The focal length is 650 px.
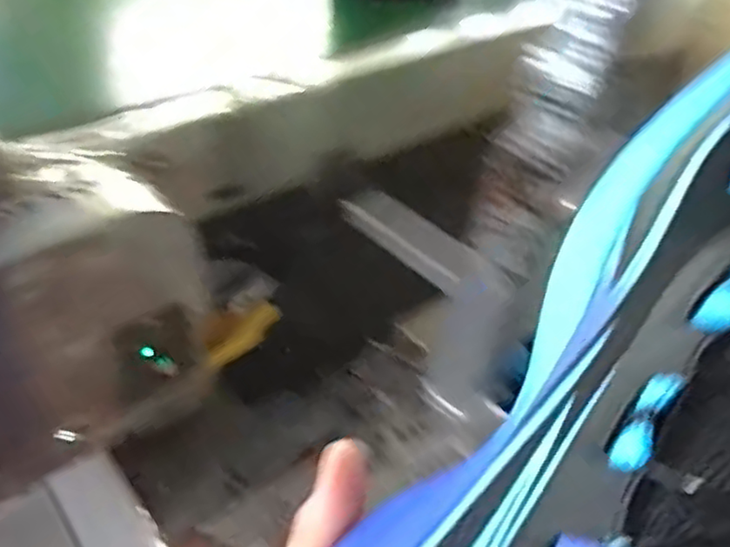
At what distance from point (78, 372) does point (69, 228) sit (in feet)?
0.36

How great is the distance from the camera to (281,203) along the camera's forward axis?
1.871ft

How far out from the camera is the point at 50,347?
0.39 m

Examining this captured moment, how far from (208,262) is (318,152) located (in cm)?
13.6

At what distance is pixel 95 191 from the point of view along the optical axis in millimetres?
390

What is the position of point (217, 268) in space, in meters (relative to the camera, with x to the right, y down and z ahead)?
(-0.134, -0.004, 0.574)

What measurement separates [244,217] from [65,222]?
8.40 inches

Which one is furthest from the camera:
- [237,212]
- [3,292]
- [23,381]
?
[237,212]

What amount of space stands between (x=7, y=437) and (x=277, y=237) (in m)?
0.28

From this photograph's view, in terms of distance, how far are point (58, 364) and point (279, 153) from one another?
24.6 cm

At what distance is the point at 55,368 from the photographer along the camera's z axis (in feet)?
1.31

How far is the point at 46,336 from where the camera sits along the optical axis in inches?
14.95

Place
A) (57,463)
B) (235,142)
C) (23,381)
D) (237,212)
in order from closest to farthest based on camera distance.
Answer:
1. (23,381)
2. (57,463)
3. (235,142)
4. (237,212)

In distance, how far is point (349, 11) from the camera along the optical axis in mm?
791

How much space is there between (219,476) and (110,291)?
0.585ft

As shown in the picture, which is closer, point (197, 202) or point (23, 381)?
point (23, 381)

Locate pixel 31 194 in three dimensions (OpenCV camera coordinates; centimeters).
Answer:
(-20.5, -4.9, 36.9)

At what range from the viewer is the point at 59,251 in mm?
353

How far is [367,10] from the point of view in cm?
79.3

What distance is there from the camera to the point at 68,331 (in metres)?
0.39

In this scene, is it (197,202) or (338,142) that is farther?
(338,142)

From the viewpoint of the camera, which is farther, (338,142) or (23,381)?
(338,142)

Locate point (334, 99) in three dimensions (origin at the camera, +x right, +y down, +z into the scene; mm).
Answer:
(-27, -143, 538)
